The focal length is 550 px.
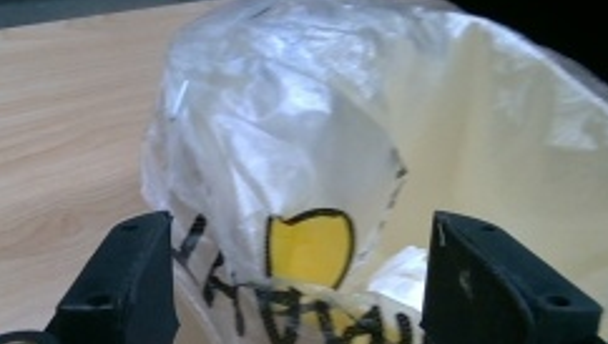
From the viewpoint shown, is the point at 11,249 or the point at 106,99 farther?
the point at 106,99

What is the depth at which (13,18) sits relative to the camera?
1398mm

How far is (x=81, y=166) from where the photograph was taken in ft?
1.007

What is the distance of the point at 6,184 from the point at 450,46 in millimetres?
233

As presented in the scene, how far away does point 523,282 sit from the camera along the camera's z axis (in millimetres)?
77

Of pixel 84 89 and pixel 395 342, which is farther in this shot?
pixel 84 89

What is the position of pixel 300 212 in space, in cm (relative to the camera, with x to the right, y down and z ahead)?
(-0.1, 0.9, 12.2)

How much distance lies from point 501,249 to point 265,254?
0.046 m

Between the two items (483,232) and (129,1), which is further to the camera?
(129,1)

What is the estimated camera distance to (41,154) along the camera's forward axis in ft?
0.997

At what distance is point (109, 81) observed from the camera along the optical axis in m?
0.364

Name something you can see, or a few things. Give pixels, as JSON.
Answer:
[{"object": "clear plastic bag", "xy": [280, 161]}]

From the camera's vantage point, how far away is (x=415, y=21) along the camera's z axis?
0.221m

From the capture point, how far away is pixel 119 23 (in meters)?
0.413

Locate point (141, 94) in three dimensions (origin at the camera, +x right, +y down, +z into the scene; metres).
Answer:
(-0.110, -0.052, 0.366)

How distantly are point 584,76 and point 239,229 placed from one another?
0.175m

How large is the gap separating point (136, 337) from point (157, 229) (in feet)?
0.073

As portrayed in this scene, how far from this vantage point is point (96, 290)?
0.071 metres
